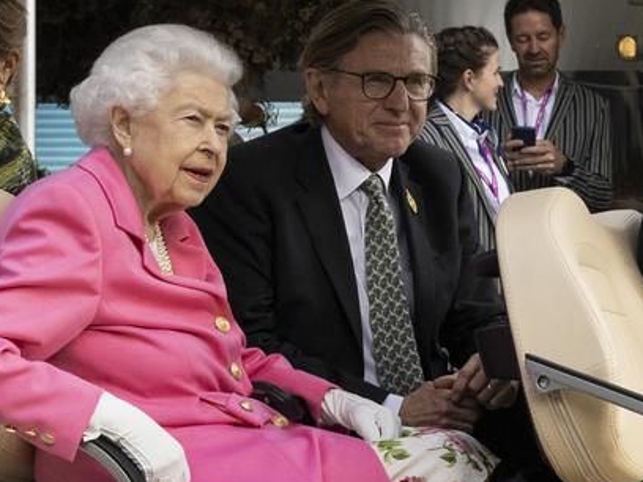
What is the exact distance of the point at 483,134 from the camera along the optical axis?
557 centimetres

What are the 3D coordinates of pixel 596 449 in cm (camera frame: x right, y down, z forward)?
(46, 35, 311)

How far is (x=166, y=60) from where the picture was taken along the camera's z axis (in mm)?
3253

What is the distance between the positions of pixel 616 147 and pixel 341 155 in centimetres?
251

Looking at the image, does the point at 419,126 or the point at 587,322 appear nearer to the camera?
the point at 587,322

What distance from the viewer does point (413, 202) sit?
13.2 feet

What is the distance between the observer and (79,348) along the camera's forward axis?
3.03 meters

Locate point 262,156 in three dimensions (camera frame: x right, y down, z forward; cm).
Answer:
(-13, -18, 398)

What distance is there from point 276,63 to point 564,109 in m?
0.99

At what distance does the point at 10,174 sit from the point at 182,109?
1043 millimetres

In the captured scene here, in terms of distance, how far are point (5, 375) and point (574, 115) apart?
3.76 m

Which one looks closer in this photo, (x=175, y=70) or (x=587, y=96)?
(x=175, y=70)

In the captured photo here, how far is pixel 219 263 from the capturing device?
3.86m

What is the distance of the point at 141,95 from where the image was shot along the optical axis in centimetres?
321

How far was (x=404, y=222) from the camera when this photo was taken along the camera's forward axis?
13.1ft

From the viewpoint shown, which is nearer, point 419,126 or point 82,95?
point 82,95

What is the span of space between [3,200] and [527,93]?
10.3ft

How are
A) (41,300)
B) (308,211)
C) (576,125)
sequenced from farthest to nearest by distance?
1. (576,125)
2. (308,211)
3. (41,300)

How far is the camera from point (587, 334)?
309 cm

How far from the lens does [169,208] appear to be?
331 centimetres

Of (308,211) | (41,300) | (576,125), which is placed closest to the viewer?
(41,300)

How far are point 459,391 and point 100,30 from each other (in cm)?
293

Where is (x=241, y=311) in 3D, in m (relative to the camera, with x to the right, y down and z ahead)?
(-0.16, 0.14, 3.81)
